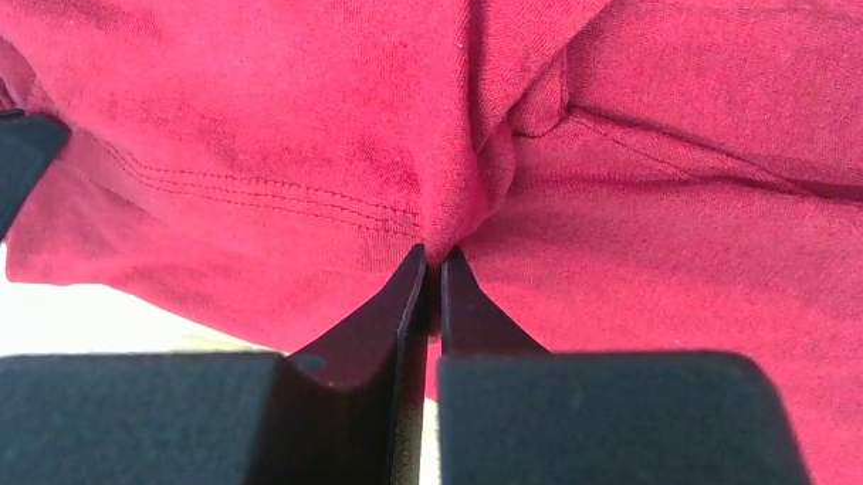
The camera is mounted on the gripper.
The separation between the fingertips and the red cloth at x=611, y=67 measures 6.6 centimeters.
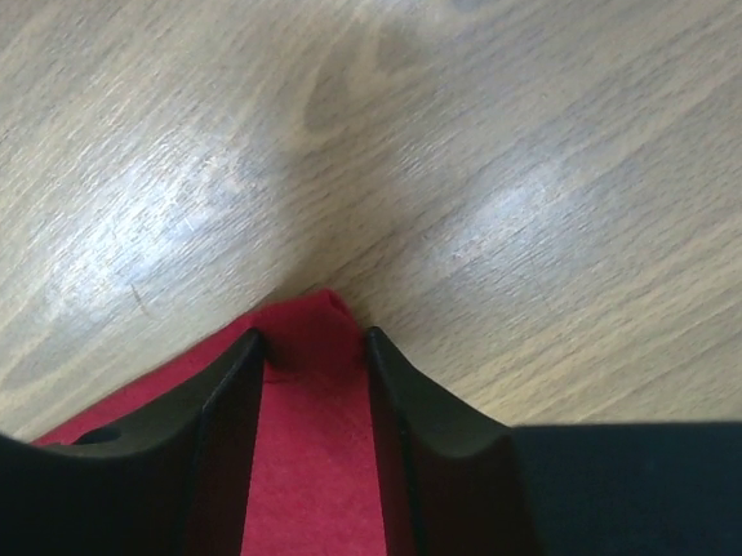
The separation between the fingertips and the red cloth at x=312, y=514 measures 7.0 centimeters.
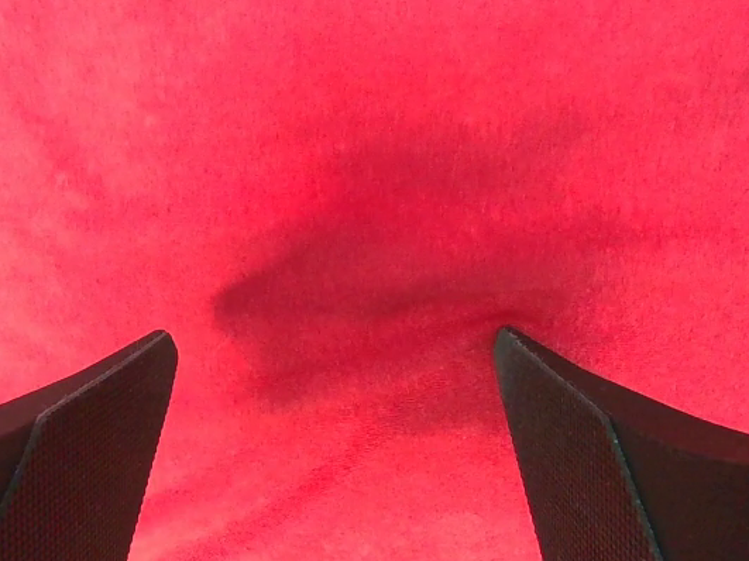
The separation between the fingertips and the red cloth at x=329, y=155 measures 5.0 centimeters.
